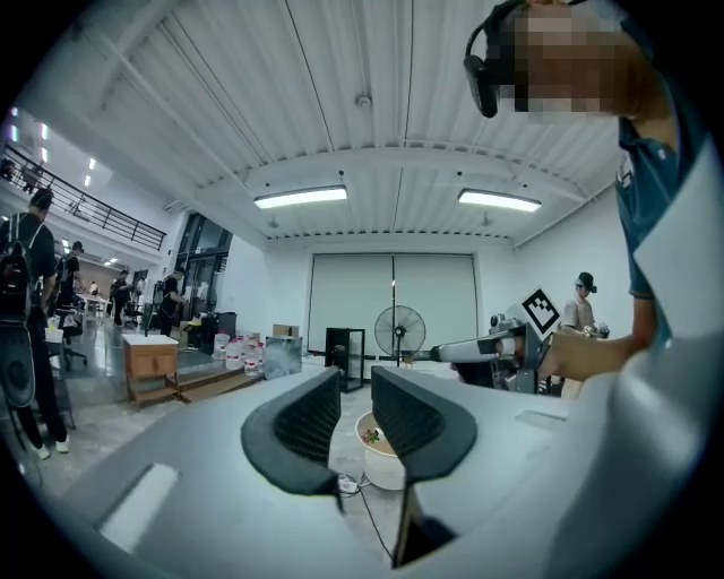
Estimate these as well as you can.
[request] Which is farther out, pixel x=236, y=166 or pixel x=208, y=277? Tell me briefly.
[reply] Pixel x=208, y=277 is more distant.
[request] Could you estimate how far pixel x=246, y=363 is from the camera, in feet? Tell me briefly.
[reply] Close to 8.4 feet.
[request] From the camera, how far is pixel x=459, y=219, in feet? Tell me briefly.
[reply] 9.0 feet, roughly.
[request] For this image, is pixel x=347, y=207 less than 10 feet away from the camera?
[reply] yes
